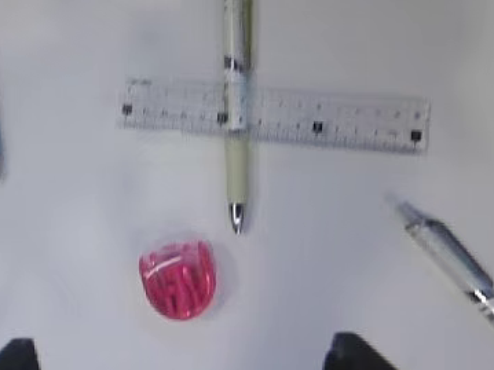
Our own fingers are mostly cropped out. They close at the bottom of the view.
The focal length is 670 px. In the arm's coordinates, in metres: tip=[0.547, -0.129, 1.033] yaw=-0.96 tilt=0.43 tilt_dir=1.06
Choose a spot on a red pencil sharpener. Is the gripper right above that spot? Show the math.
Red pencil sharpener: pixel (178, 274)
Spot straight below the gripper: (255, 240)
Offset right in the image ≈ -0.039 m
Offset up in the image ≈ -0.015 m
Image right, in the arm's axes = (cos(yaw), sin(yaw)) = (cos(-0.96), sin(-0.96)) = (0.574, -0.819)
Image up, in the arm's axes = (-sin(yaw), cos(yaw)) = (0.819, 0.574)
Move = offset right × image right + offset up × image up = -0.039 × (0.574, -0.819) + (-0.015) × (0.819, 0.574) = (-0.035, 0.023) m
New position = tip + move = (0.547, -0.129) + (-0.035, 0.023) = (0.512, -0.106) m
Distance to move = √((-0.035)² + 0.023²) = 0.042 m
Lined up (within 0.02 m)? 0.042 ≥ 0.02, so no
